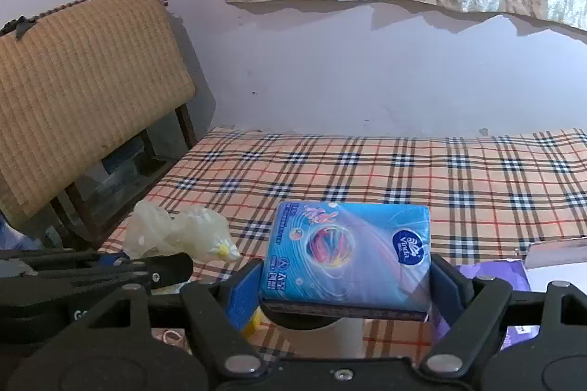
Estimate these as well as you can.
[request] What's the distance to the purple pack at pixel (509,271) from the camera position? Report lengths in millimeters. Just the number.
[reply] 292
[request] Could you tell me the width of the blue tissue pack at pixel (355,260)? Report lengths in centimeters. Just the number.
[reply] 6.2
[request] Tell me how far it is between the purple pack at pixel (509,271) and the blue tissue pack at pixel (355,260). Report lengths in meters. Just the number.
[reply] 0.232
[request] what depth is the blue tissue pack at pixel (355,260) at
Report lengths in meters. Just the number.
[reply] 0.126
